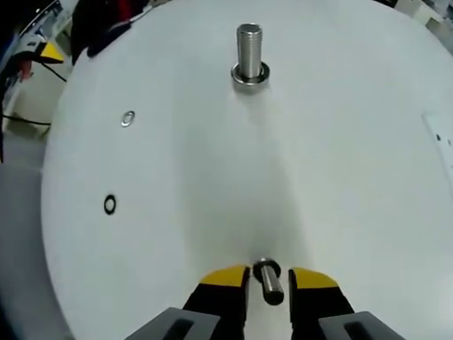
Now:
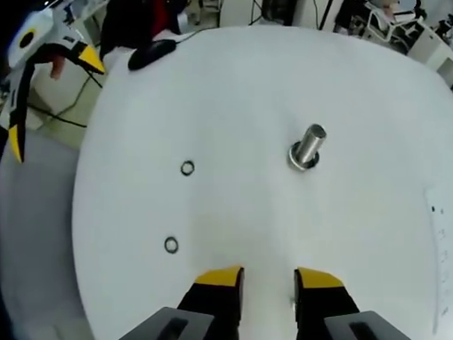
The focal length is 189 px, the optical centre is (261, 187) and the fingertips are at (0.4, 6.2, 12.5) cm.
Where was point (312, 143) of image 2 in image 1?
[249, 44]
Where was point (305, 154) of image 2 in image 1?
[249, 66]
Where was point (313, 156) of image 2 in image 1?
[259, 67]
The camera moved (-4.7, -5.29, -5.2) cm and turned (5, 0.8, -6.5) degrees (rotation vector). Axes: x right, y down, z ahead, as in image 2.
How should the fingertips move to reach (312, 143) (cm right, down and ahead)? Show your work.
Match in image 1: (249, 44)
Lens distortion: too large to triangulate
Depth by eye ≈ 17.0 cm
Right of the camera ≈ 4.8 cm
Down from the camera ≈ -4.1 cm
Offset = (right, down, depth) − fingertips = (4.8, -4.1, 17.0) − (0.4, 6.2, 12.5) = (4.4, -10.3, 4.5) cm
Between the fingers? no
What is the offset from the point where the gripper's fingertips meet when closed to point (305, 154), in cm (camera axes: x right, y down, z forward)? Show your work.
Match in image 1: (249, 66)
Lens distortion: too large to triangulate
Depth by eye ≈ 19.1 cm
Right of the camera ≈ 4.6 cm
Down from the camera ≈ -3.5 cm
Offset = (right, down, depth) − fingertips = (4.6, -3.5, 19.1) − (0.4, 6.2, 12.5) = (4.2, -9.7, 6.6) cm
Between the fingers? no
